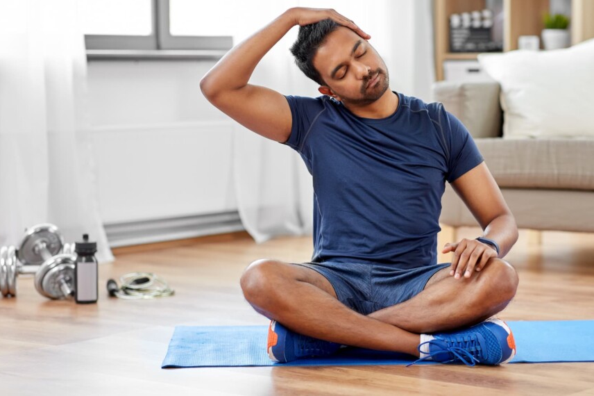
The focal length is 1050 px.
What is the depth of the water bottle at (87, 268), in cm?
309.0
